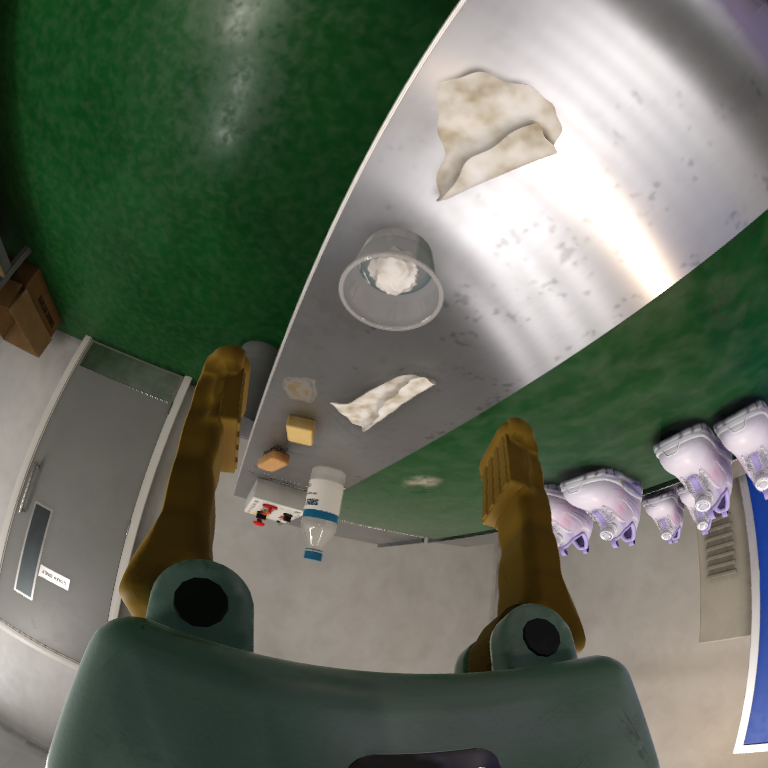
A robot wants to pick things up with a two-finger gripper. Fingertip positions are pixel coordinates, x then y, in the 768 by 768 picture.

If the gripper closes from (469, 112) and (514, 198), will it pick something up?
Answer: Yes

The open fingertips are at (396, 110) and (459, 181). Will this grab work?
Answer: No

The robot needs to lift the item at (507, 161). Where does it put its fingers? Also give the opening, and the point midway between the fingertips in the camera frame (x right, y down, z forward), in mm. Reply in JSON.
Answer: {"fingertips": [[474, 128], [506, 187]], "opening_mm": 43, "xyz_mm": [63, -131, 171]}

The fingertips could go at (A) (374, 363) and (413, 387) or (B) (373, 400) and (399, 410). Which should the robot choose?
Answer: B

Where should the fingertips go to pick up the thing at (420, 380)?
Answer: [[380, 391], [409, 403]]

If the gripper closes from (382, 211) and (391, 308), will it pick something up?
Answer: Yes

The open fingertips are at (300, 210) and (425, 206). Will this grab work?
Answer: No

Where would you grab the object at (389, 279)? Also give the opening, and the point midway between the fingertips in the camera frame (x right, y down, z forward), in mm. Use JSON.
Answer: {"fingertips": [[335, 250], [456, 270]], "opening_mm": 89, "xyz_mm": [9, -90, 245]}

